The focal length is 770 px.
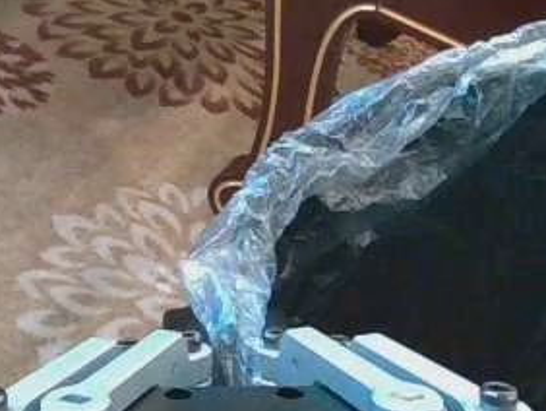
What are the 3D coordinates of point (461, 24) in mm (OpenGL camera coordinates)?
(173, 169, -722)

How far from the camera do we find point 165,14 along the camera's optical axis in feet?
4.222

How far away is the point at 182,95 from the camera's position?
1.108m

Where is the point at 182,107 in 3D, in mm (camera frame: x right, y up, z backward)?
(-130, 141, -1085)

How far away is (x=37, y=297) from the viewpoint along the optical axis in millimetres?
729

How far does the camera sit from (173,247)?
0.857 m

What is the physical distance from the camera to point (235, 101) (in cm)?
114.5

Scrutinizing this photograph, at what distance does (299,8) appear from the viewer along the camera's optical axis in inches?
30.18

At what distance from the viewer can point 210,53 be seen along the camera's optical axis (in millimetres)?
1238

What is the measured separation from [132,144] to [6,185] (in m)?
0.192

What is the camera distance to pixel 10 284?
28.69 inches

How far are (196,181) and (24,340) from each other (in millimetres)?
342

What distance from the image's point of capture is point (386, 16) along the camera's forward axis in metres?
0.742

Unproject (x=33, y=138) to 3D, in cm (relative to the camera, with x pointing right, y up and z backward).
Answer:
(-29.4, 8.2, -90.9)
